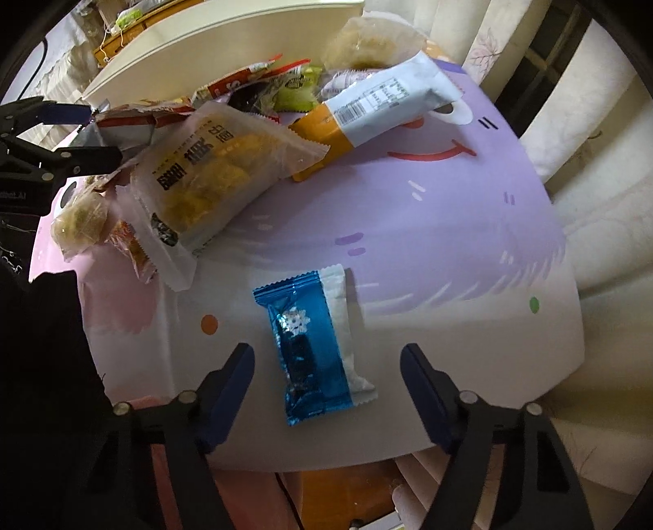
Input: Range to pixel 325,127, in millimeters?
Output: 141 mm
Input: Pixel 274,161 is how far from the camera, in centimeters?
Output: 13.2 cm
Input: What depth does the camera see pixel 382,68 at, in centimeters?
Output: 13.9 cm
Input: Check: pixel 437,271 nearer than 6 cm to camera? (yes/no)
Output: no
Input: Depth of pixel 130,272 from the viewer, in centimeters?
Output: 15.3 cm
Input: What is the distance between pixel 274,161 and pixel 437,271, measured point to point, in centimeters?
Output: 12.0 cm
